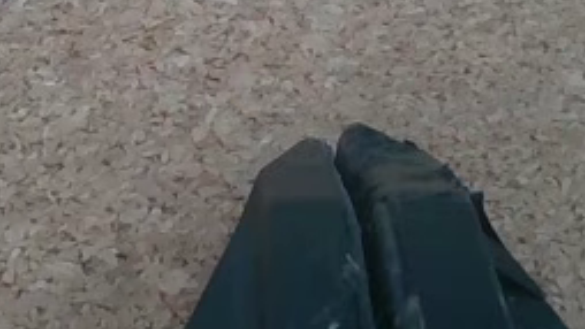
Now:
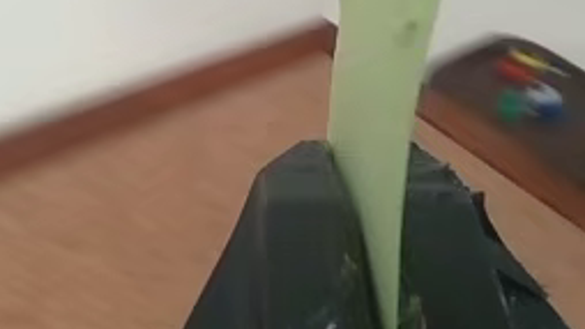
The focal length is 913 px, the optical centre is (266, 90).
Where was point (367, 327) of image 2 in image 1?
on the gripper
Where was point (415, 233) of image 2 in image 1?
on the gripper
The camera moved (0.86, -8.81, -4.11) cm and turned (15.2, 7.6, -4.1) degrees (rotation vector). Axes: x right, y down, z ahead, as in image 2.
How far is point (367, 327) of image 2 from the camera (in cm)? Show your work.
Same point in image 1: it moves with the camera, so can't triangulate
Estimated depth ≈ 6.4 cm
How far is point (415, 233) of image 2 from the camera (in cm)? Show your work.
Same point in image 1: it moves with the camera, so can't triangulate
Estimated depth ≈ 7.1 cm
